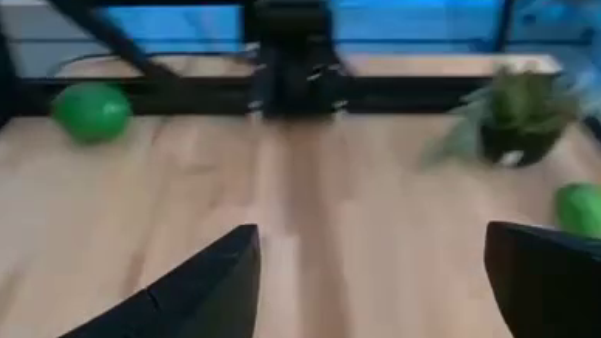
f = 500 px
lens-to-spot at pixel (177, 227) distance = 480 millimeters
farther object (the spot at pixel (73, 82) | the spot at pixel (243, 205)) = the spot at pixel (73, 82)
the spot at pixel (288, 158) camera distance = 565 millimeters
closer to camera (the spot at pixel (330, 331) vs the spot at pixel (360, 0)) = the spot at pixel (330, 331)
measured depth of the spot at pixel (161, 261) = 446 millimeters
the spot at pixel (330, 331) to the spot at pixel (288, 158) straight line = 228 millimeters
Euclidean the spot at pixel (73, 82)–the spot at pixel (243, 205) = 338 millimeters
